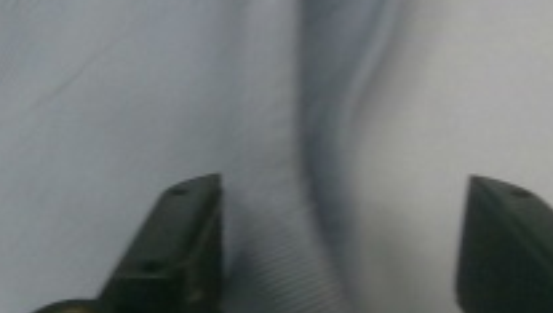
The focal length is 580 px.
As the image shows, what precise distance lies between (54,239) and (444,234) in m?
0.12

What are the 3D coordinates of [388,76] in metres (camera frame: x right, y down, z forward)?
(0.038, -0.027, 0.199)

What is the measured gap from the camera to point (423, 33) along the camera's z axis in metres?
0.21

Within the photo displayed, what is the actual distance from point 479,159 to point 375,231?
4.1cm

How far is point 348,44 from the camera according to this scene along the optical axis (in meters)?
0.19

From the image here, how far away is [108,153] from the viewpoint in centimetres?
18.4

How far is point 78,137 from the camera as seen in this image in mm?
190

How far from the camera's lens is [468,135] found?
0.18m

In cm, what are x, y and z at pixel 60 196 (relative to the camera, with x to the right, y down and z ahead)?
(-6.8, 1.3, 18.3)

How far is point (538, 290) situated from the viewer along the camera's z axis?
0.245 ft

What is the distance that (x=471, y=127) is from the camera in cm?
18.4

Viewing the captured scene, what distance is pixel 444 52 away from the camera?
0.20m

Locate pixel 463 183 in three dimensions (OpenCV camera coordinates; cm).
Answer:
(5.6, 0.8, 17.3)

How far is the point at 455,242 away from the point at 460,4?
0.10m

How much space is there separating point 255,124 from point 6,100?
0.340 feet

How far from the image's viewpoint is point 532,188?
16.9 centimetres

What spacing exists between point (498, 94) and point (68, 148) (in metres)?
0.14
